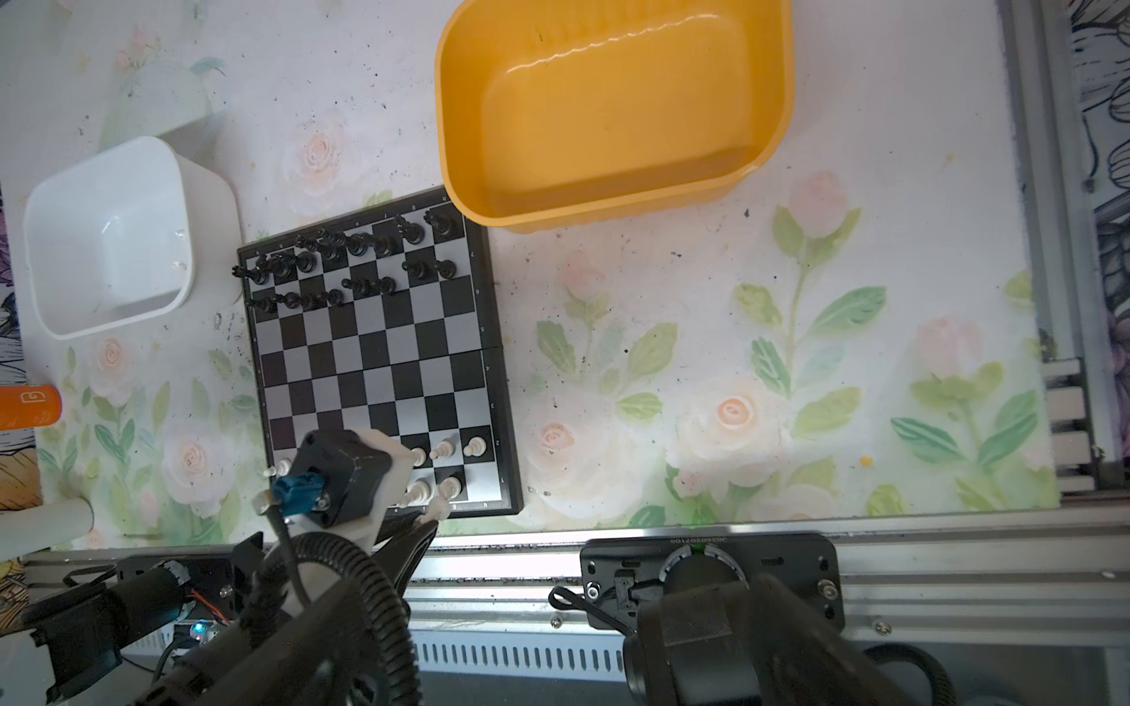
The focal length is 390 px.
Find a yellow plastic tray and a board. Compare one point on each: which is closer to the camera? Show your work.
Yellow plastic tray: at (614, 109), depth ≈ 33.1 cm
Board: at (394, 363), depth ≈ 38.0 cm
Depths: 33.1 < 38.0
Answer: yellow plastic tray
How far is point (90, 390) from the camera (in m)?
0.518
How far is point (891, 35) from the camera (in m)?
0.284
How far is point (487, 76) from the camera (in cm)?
34.7
